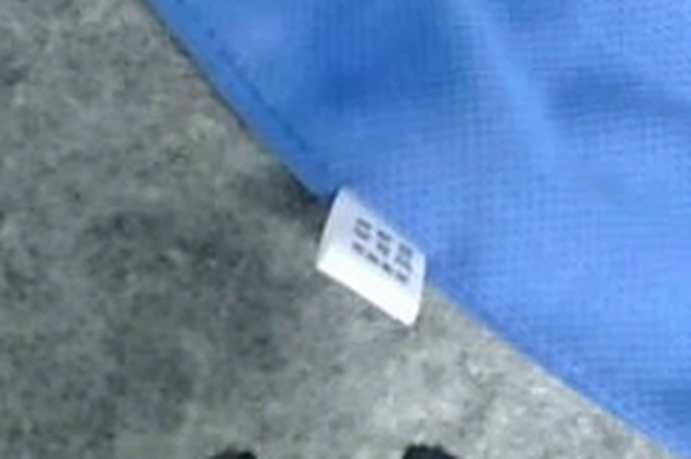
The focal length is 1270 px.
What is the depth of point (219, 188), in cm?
17.7
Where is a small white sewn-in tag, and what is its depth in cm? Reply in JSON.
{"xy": [375, 256], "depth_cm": 17.1}
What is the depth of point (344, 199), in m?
0.175
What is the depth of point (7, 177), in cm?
17.4
